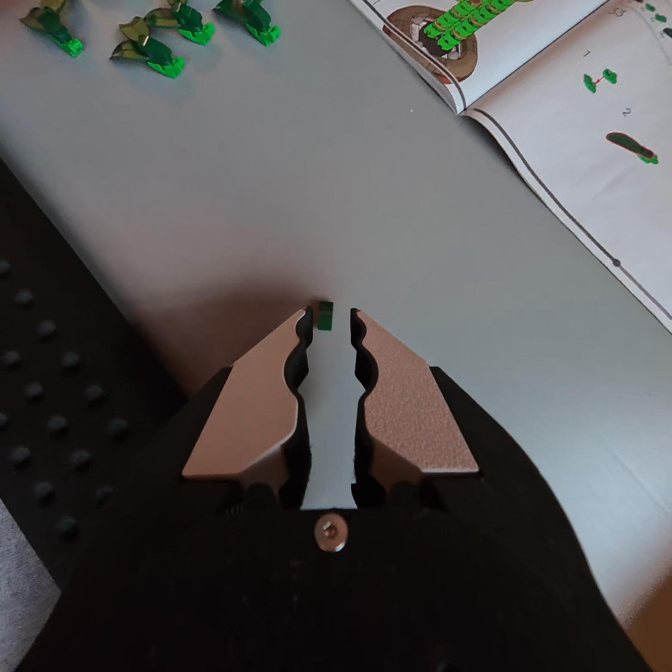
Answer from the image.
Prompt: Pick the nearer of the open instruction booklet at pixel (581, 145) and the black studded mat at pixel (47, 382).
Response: black studded mat

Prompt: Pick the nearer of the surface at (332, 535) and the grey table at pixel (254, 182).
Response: surface at (332, 535)

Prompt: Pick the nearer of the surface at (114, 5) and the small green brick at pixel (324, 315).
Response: small green brick at pixel (324, 315)

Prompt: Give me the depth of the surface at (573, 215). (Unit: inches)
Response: 6.9

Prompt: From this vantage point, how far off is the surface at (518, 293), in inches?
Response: 6.7

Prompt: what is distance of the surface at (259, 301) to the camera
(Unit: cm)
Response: 17.1

